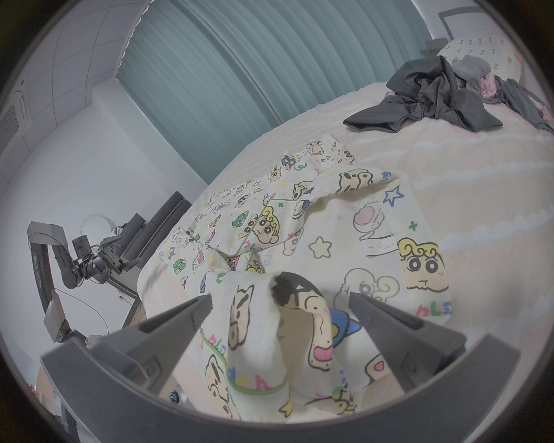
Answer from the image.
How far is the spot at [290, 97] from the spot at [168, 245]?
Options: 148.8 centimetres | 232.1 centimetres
148.8 centimetres
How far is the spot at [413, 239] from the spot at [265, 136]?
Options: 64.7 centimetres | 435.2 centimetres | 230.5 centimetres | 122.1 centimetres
122.1 centimetres
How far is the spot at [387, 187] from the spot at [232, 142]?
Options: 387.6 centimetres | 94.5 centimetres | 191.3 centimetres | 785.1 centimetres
191.3 centimetres
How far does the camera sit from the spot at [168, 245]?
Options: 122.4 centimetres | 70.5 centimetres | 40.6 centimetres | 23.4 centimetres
40.6 centimetres
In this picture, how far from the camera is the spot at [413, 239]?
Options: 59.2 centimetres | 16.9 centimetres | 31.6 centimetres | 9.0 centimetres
9.0 centimetres
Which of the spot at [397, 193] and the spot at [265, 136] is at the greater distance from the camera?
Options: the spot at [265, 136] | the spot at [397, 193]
the spot at [265, 136]
